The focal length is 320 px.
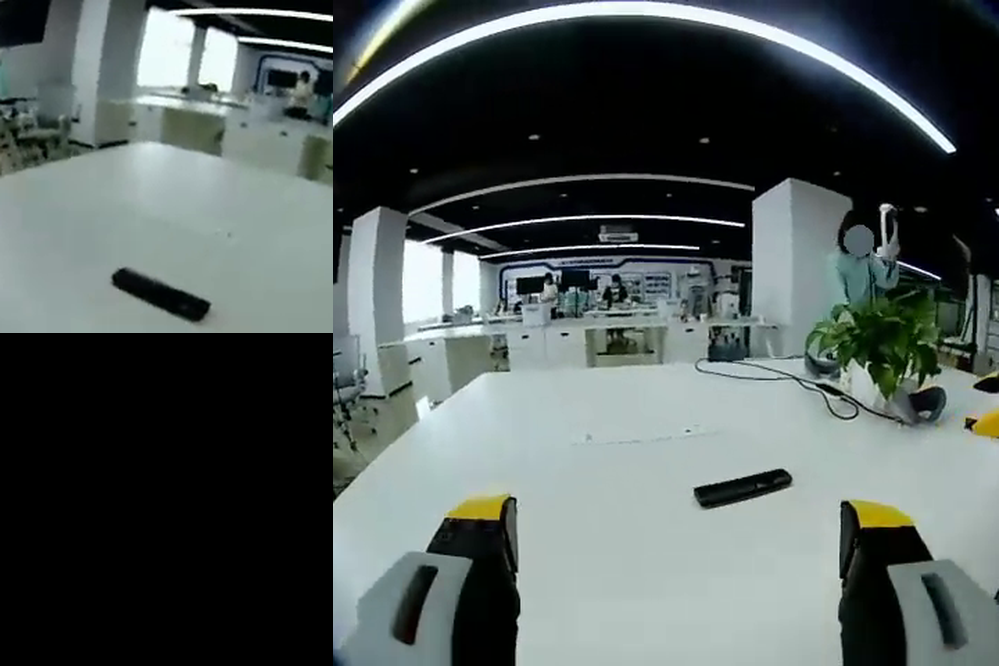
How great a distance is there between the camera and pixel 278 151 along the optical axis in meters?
2.643

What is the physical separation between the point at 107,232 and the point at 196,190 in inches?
12.27

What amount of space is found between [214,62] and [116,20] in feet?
6.843

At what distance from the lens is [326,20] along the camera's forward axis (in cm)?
431.2

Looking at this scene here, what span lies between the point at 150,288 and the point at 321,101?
4911 mm

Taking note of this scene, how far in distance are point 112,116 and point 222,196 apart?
3563 mm

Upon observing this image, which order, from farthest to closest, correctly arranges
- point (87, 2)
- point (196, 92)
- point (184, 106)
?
point (196, 92) → point (87, 2) → point (184, 106)

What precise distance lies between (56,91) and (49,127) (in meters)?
0.410

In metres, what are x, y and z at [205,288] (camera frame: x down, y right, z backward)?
(0.177, 0.052, -0.439)

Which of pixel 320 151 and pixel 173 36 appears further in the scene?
pixel 173 36

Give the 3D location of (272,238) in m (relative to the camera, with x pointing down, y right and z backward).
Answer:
(0.144, 0.208, -0.595)

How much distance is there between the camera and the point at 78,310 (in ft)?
1.262

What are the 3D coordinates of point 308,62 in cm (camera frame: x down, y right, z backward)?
(-180.3, 220.1, -471.6)

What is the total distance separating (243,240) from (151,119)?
2.936 meters

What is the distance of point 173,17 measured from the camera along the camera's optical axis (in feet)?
16.418

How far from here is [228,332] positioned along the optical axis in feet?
1.150

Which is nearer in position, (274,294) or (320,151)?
(274,294)

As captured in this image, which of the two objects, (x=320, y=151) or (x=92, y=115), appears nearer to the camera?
(x=320, y=151)

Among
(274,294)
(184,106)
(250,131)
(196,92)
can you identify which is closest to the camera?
(274,294)

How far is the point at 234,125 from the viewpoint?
288.8 centimetres

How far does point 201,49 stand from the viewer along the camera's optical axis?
5380 millimetres

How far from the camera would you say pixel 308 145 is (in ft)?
8.566

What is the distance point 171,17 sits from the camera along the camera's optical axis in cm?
494.6
